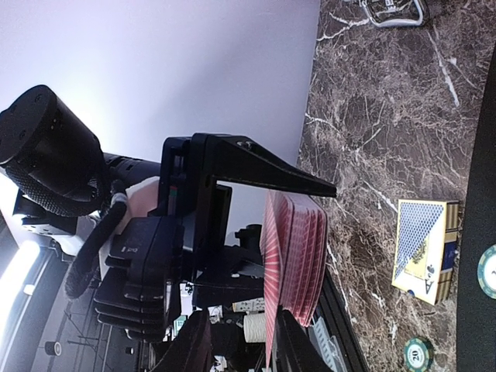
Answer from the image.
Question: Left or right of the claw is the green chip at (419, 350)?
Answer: Right

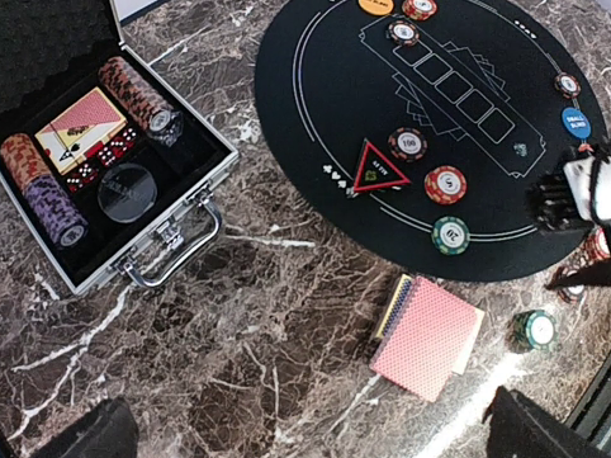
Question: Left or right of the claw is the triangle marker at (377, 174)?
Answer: Right

